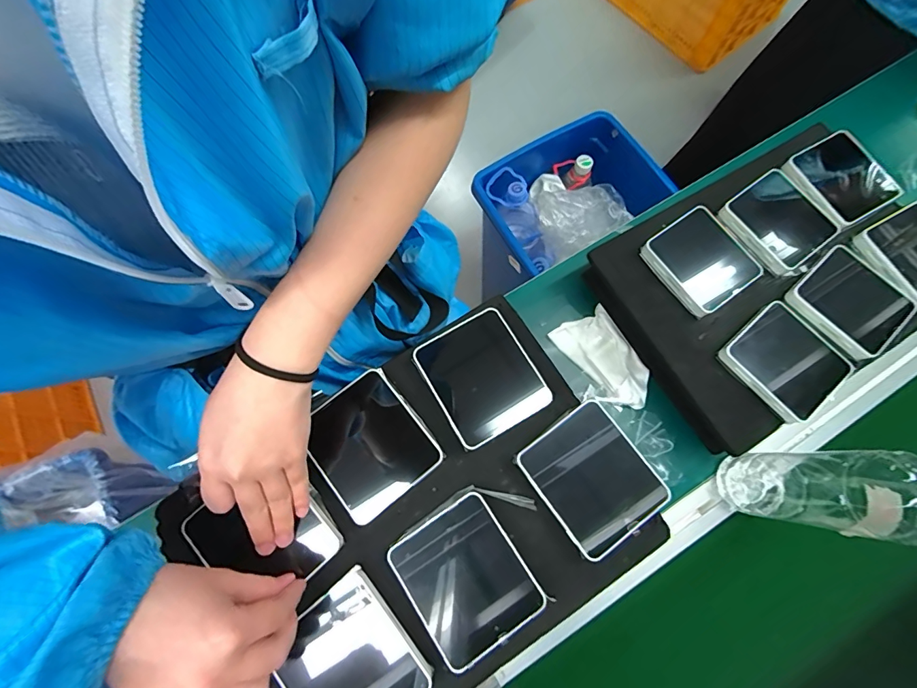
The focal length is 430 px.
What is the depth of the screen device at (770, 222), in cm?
46.0
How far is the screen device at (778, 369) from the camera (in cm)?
42.1
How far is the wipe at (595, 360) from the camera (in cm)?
49.5
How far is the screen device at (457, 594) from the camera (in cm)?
31.8
